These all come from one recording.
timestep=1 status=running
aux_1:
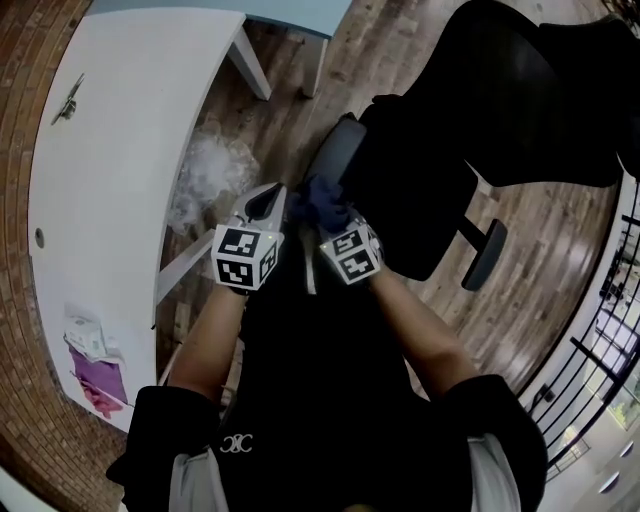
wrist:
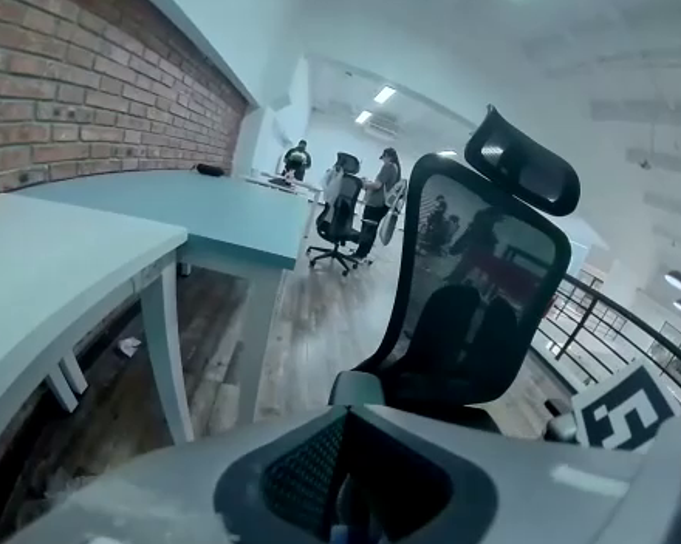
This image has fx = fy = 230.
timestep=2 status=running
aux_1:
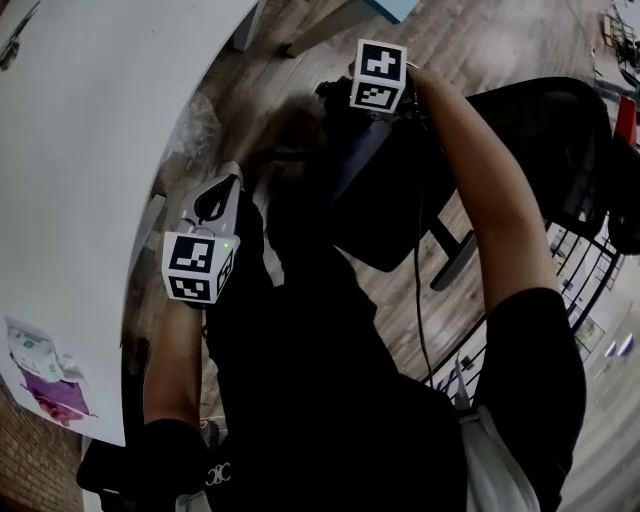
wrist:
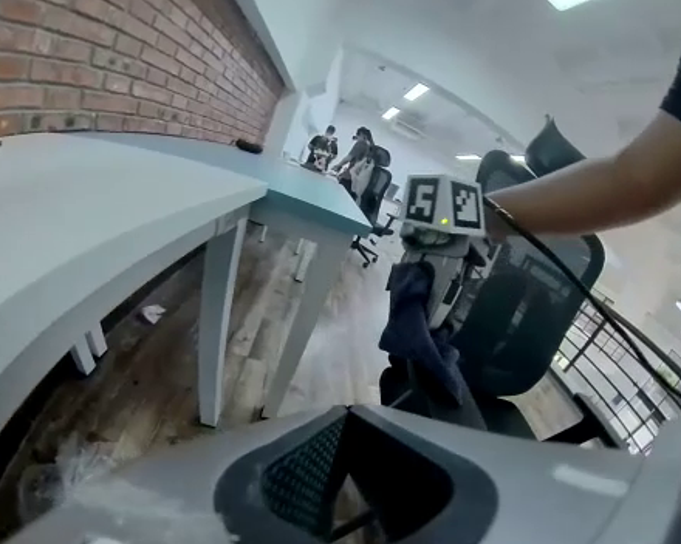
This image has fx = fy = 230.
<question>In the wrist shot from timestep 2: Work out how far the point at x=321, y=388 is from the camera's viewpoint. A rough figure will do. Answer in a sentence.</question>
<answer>Its depth is about 97 centimetres.</answer>
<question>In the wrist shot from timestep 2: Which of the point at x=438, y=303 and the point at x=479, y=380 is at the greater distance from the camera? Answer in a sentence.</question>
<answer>I think the point at x=479, y=380.</answer>
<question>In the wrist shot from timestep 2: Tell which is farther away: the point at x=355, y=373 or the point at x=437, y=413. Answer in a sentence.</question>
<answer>The farther one is the point at x=355, y=373.</answer>
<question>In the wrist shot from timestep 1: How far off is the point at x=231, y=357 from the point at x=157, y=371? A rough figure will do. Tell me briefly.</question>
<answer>68 centimetres or so.</answer>
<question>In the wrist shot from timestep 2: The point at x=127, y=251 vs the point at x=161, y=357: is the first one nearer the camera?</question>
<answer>Yes.</answer>
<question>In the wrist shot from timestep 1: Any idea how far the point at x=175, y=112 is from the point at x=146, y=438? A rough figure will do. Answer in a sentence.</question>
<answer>It's about 151 centimetres.</answer>
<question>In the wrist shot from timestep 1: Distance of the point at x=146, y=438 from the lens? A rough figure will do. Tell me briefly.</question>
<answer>56 centimetres from the camera.</answer>
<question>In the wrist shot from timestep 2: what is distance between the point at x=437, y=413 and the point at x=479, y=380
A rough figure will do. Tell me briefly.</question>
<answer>approx 46 centimetres</answer>
